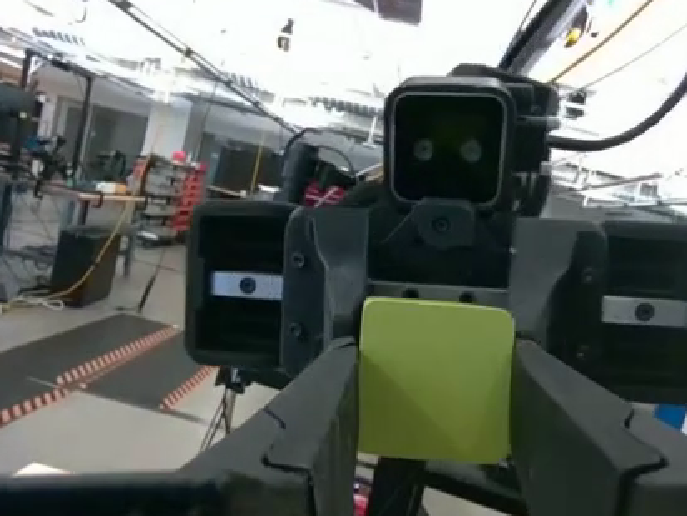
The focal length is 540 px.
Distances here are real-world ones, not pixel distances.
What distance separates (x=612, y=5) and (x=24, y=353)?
4.278 m

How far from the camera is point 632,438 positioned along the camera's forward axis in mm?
63

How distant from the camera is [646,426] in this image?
0.217 ft

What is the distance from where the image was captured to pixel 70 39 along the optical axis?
5.191 m

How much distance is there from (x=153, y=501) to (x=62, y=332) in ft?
12.712

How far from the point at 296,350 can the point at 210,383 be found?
10.546ft

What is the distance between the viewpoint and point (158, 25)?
16.952 feet

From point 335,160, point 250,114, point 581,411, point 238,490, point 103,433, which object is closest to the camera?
point 238,490

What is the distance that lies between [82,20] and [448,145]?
5.904 m

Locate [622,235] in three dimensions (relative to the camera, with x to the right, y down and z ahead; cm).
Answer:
(9.5, -0.8, 17.7)

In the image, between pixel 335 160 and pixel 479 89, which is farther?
pixel 335 160

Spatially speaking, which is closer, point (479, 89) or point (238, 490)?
point (238, 490)

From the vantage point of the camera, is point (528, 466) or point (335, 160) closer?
point (528, 466)

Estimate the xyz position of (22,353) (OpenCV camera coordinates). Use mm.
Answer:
(-1750, 526, 3057)

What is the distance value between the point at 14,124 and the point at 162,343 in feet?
6.165

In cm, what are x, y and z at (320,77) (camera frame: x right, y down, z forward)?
(-20.9, -170.8, 516.5)

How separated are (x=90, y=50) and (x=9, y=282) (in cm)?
245.5

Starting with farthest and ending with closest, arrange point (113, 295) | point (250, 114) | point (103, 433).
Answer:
point (250, 114) → point (113, 295) → point (103, 433)

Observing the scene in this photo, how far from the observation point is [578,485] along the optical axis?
0.069m

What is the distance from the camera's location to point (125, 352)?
11.153ft

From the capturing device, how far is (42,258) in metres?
4.134

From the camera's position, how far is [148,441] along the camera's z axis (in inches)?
96.75

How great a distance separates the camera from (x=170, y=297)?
470.8 cm
